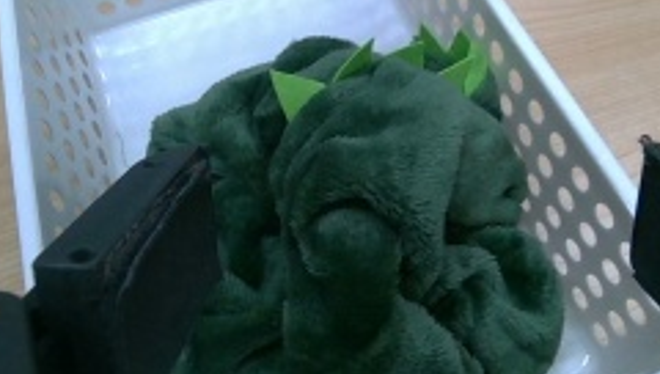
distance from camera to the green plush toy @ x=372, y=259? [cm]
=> Roughly 15 cm.
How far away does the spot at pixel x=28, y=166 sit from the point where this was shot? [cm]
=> Roughly 19 cm.
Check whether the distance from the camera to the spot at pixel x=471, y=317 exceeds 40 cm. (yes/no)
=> No.
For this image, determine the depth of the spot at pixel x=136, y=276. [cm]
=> Roughly 7 cm.
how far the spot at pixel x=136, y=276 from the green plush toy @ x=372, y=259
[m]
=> Roughly 0.08 m.
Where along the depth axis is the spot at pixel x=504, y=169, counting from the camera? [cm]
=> Roughly 21 cm.
